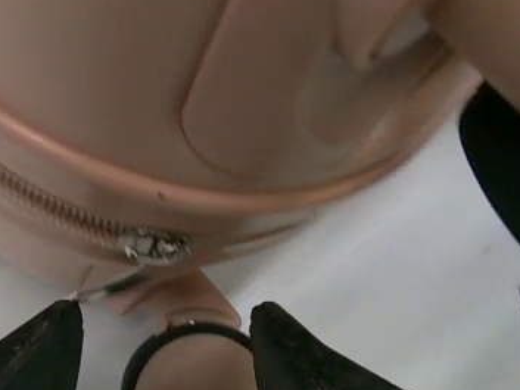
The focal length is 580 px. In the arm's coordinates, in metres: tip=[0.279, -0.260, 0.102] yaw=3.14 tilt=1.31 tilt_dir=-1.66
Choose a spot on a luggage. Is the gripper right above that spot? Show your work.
Luggage: pixel (136, 81)
Going straight down, the gripper lands at: (110, 373)
Gap right in the picture ≈ -0.022 m (measured in the arm's xy plane; from this camera angle, the point appears right of the landing spot)
Gap up in the picture ≈ 0.017 m
Picture right, in the arm's axes = (cos(yaw), sin(yaw)) = (cos(3.14), sin(3.14)) = (-1.000, 0.002)
Picture up, in the arm's axes = (-sin(yaw), cos(yaw)) = (-0.002, -1.000)
Move = gap right × picture right + gap up × picture up = -0.022 × (-1.000, 0.002) + 0.017 × (-0.002, -1.000) = (0.022, -0.017) m
Target = tip + move = (0.279, -0.260) + (0.022, -0.017) = (0.301, -0.277) m
Distance to move = √(0.022² + (-0.017)²) = 0.028 m
Lined up (within 0.02 m)? 0.028 ≥ 0.02, so no
